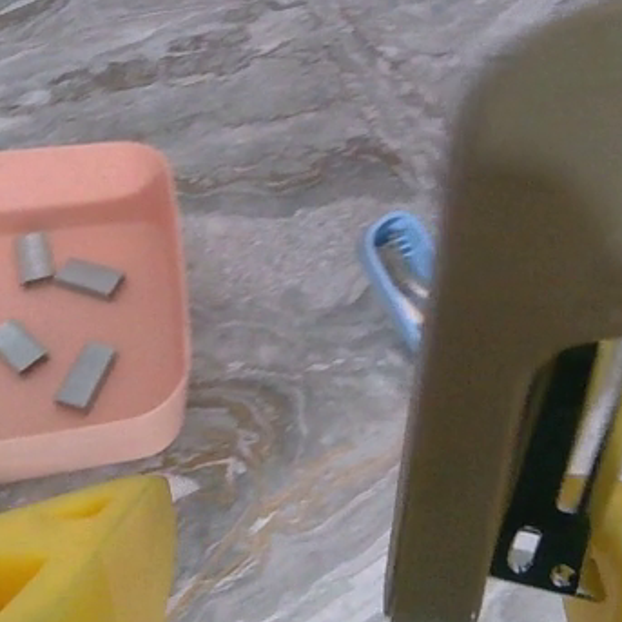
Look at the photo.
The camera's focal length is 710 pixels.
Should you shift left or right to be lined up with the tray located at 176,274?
left

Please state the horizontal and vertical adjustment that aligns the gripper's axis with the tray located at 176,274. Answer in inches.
left 2.8in, down 2.2in

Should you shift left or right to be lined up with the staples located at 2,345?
left

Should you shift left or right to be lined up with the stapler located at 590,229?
right

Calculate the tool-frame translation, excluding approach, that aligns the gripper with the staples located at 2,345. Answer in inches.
left 5.5in, down 3.3in

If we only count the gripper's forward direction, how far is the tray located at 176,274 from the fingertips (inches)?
about 6.9in

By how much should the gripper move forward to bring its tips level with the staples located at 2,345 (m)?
about 0.164m

